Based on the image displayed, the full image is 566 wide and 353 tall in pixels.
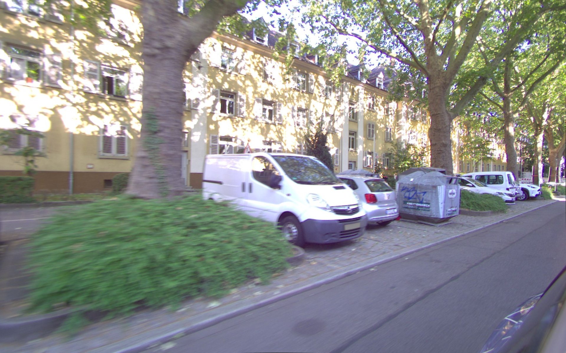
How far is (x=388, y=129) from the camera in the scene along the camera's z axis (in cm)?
3243

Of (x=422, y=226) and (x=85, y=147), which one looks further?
(x=85, y=147)

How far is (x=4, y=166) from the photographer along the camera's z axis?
12459 millimetres

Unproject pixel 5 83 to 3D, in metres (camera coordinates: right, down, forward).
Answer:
(-11.65, -3.70, 12.46)

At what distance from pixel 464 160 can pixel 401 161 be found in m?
23.8

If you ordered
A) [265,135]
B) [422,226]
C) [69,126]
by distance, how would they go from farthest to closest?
[265,135]
[69,126]
[422,226]

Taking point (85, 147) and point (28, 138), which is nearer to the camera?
point (28, 138)

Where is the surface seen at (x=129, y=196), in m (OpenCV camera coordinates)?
(-2.49, 0.37, 4.87)

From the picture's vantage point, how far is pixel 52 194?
12072 millimetres

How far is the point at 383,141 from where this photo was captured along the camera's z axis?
3182cm

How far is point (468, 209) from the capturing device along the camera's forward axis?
37.2 feet

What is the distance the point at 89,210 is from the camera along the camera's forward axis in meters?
4.66

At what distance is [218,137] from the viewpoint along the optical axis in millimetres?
21941

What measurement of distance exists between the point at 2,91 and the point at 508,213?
21600 mm

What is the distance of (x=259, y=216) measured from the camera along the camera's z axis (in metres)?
6.50

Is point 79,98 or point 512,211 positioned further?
point 79,98

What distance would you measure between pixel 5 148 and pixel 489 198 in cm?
1917

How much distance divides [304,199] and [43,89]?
14164 millimetres

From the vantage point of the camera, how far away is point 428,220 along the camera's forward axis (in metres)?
9.13

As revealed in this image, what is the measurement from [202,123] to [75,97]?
6.51 metres

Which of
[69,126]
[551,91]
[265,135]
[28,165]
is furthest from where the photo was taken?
[551,91]

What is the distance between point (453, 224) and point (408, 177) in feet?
6.16

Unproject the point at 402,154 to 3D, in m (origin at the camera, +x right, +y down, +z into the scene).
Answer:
(12.08, -1.78, 28.60)
